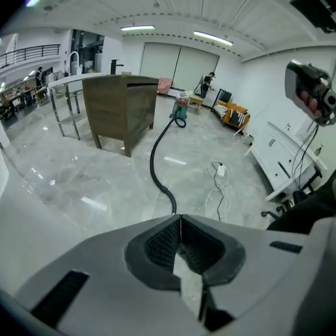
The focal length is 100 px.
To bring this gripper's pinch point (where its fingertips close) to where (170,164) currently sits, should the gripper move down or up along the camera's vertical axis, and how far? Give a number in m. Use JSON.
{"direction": "up", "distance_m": 0.091}

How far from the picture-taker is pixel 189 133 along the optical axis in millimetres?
1683

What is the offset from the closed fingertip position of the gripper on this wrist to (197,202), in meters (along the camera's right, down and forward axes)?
(0.223, 0.239, 0.660)

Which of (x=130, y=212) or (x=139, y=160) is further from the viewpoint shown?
(x=139, y=160)

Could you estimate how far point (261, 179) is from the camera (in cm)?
113.1

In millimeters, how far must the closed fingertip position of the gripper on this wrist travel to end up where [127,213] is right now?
679

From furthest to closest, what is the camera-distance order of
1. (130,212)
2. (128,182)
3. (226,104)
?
(226,104) → (128,182) → (130,212)

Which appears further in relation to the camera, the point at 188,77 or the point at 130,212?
the point at 188,77

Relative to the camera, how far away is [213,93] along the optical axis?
142.18 inches

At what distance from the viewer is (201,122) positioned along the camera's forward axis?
2.30 m

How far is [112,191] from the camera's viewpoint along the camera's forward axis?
2.452ft

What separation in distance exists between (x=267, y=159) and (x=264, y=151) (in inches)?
6.28

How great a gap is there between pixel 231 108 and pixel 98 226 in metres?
4.18

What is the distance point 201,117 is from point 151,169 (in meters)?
2.60

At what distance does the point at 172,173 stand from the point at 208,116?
2943 millimetres

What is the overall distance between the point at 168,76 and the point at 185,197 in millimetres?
5515

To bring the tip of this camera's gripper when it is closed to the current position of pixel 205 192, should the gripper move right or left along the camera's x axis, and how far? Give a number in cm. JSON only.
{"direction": "right", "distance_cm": 32.3}

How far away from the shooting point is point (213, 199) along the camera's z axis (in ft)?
2.65

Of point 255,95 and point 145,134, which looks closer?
point 145,134

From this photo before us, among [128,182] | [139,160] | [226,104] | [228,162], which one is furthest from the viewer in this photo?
[226,104]

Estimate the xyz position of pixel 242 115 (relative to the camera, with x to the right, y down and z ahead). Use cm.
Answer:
(199.1, -143.6, 207.4)

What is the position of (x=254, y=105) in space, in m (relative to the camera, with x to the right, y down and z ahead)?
(2.394, -1.801, 1.914)

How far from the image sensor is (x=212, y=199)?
0.81m

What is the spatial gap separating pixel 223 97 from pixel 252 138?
2655mm

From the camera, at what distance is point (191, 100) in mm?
2572

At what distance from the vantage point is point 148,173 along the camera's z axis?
0.92 meters

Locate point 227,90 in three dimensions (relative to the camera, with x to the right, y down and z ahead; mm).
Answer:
(2675, -3661, 3415)
